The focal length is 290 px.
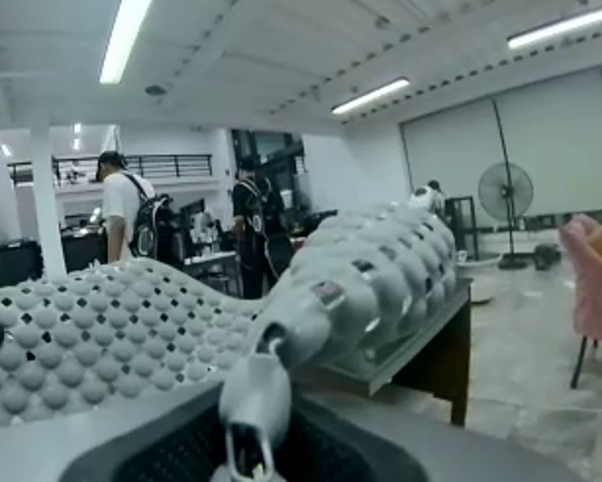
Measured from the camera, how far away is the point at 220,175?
5.704 m

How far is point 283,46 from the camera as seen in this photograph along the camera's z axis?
2.779 m

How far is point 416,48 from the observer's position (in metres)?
2.954

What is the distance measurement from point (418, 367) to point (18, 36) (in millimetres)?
3499

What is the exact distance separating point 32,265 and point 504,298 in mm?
5072

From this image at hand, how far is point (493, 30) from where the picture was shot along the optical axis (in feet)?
9.115

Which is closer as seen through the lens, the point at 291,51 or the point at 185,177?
the point at 291,51

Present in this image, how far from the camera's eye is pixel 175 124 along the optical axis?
3629 mm

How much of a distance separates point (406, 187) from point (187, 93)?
3.890 meters

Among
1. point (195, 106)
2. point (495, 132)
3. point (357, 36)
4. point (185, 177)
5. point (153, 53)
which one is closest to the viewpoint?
point (153, 53)

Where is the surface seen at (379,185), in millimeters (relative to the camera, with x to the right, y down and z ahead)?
(1446, -1016, 5355)

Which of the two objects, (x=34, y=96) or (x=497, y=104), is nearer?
(x=34, y=96)

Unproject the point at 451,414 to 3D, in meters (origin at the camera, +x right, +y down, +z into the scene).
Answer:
(0.698, 0.777, 1.182)

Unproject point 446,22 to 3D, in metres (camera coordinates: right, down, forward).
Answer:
(1.626, -2.323, 2.646)

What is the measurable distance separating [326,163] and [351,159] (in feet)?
1.729

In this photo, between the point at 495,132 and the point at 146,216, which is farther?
the point at 495,132

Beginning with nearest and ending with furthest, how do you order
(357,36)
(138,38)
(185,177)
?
1. (138,38)
2. (357,36)
3. (185,177)

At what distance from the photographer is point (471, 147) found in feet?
14.821

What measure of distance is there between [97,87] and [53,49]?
2.723 ft

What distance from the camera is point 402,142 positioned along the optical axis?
16.857 feet

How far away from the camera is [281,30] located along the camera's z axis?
2.480 metres

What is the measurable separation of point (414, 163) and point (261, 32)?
3680 millimetres

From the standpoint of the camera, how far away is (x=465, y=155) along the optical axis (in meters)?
4.615
